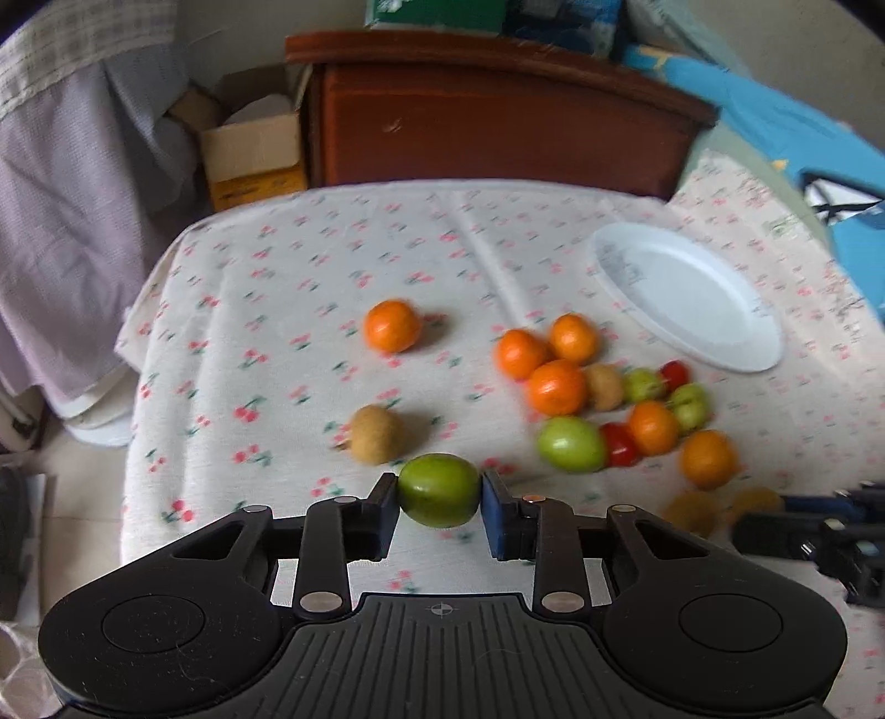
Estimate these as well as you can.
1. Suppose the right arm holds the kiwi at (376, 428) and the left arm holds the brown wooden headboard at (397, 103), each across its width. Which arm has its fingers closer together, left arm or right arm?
right arm
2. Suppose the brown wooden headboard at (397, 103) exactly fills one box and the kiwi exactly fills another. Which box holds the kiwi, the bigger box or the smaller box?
the smaller box
